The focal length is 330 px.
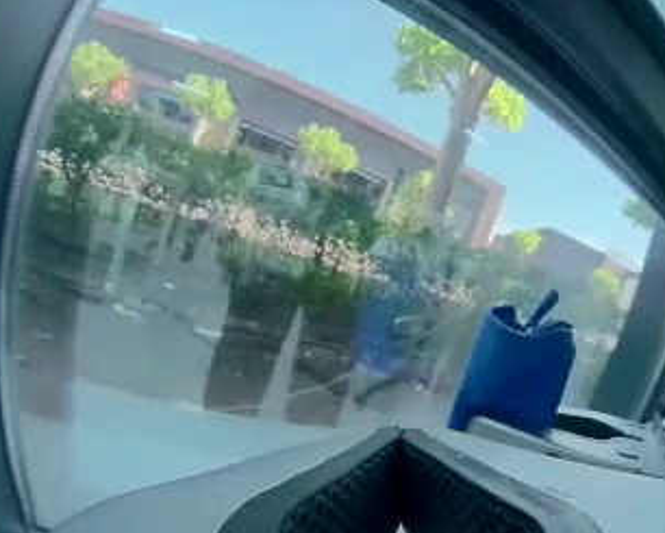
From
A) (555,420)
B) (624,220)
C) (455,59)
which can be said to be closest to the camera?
(555,420)

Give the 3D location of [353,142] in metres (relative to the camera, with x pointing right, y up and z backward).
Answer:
(0.016, 0.105, -0.270)

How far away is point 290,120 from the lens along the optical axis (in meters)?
0.254

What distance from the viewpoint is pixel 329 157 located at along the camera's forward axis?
26.9 cm

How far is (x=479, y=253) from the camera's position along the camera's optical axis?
325 mm

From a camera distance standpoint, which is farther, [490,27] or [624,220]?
[624,220]

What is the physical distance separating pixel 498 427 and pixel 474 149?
0.252 meters

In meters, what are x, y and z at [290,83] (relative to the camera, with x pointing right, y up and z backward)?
(-0.037, 0.145, -0.245)

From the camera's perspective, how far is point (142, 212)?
0.801 feet

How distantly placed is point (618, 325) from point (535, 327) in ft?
1.419

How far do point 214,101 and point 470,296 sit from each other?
30.5cm

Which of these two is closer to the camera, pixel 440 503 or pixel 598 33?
pixel 440 503

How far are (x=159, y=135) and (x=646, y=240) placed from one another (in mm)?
634

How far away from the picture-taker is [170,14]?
208 millimetres

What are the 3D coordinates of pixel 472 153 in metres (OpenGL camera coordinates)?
(0.134, 0.112, -0.291)

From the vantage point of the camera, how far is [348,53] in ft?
0.805

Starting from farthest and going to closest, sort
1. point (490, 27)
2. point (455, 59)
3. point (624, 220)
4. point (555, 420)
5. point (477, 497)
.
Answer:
point (624, 220), point (455, 59), point (490, 27), point (555, 420), point (477, 497)

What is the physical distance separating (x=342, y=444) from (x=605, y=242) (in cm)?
46.2

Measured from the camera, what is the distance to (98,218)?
0.771 ft

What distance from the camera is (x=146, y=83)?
8.67 inches

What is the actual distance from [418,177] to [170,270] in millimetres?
228

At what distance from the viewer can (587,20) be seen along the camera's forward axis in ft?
0.554

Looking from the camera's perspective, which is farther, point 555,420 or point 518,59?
point 518,59
